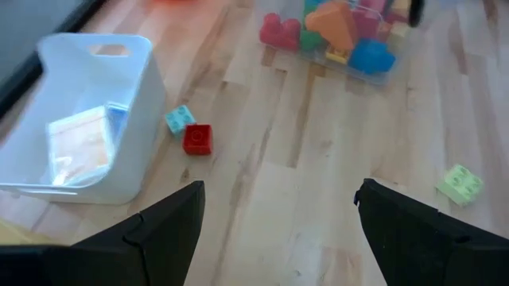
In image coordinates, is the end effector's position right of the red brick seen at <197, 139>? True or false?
true

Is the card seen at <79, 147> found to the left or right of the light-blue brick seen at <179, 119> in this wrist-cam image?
left

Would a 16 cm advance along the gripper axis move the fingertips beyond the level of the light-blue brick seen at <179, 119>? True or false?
false

